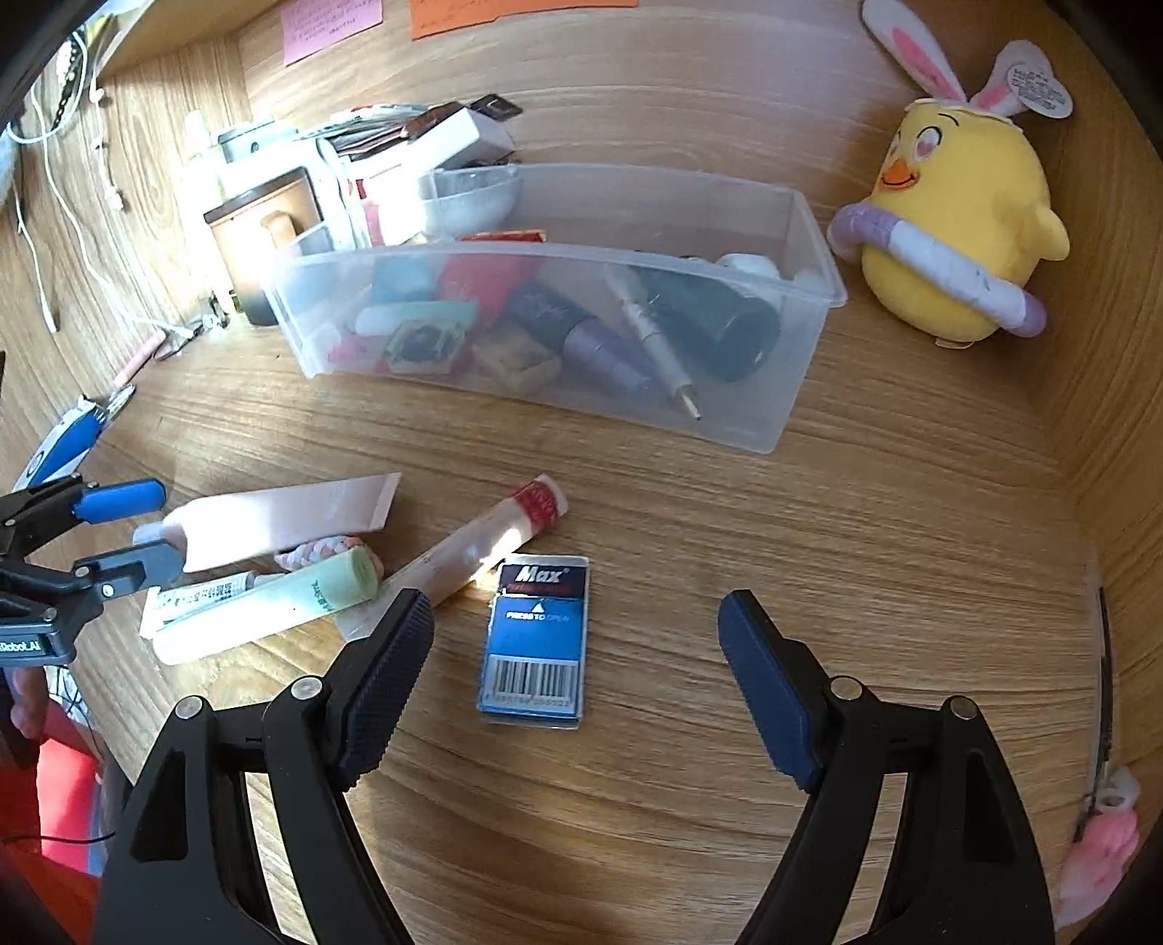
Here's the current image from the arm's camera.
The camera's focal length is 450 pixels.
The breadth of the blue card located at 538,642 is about 1.1 inches.
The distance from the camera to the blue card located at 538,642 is 4.6 inches.
